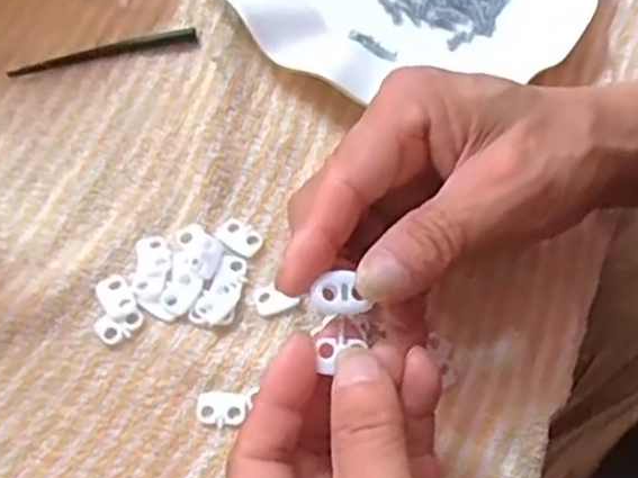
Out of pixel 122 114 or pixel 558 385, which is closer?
pixel 558 385

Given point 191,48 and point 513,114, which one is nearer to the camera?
point 513,114

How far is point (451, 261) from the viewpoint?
25.0cm

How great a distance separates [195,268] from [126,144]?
7.1 centimetres

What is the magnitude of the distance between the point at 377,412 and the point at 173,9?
0.773ft

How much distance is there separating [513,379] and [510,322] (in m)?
0.027

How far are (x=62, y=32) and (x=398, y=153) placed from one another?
0.190 m

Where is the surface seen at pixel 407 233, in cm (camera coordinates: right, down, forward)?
(2.9, -0.2, 25.2)

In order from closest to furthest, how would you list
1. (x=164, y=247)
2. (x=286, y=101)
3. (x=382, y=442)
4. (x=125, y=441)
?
1. (x=382, y=442)
2. (x=125, y=441)
3. (x=164, y=247)
4. (x=286, y=101)

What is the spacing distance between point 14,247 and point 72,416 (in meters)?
0.077

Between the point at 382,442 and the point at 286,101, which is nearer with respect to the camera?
the point at 382,442

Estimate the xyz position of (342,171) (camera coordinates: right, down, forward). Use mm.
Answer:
(8, -22, 256)

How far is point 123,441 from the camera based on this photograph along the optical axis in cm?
28.9

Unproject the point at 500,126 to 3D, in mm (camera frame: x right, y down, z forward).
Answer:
(61, -38, 257)

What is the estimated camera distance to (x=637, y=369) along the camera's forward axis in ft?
1.249

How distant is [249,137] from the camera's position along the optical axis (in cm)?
34.8

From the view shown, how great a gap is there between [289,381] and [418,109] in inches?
3.93

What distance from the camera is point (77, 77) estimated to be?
1.161 ft

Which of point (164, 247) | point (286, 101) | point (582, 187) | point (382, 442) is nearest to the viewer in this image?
point (382, 442)

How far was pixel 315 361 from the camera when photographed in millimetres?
248

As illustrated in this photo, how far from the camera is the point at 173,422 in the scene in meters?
0.293

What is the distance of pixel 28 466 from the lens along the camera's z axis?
28.3 centimetres

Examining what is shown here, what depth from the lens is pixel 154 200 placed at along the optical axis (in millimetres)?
330
